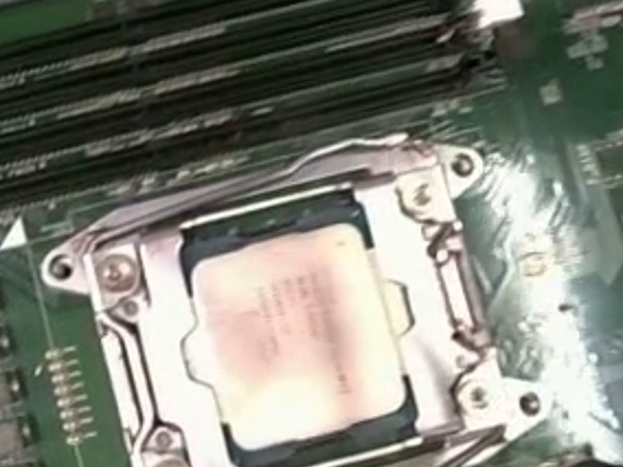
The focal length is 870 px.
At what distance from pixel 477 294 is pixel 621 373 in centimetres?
3.8

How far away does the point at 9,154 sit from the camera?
19.2 centimetres

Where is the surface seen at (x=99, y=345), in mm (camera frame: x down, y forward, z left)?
(25, 190, 47)

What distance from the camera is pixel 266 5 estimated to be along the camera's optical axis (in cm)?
20.1

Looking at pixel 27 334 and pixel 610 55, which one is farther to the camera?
pixel 610 55

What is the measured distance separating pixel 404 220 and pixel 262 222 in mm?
32

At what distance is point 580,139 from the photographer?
0.21 meters

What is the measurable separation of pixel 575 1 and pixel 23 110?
0.13 m

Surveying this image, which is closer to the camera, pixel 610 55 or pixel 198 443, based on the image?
pixel 198 443

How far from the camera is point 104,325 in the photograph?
7.39 inches

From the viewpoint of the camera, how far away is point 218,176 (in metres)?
0.20

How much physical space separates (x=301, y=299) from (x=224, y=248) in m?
0.02

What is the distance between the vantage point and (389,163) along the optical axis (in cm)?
20.0

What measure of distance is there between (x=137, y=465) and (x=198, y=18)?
10.1 cm

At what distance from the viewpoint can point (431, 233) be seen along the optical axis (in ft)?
0.64

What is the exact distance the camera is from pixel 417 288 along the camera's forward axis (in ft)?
0.63

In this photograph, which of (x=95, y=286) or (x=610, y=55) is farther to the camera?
(x=610, y=55)

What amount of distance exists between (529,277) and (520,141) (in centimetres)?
3.2

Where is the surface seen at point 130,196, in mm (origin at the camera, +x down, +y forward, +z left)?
(-8, 195, 41)

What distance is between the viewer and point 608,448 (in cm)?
19.9

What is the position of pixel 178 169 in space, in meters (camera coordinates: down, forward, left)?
(-0.014, 0.197, 0.030)
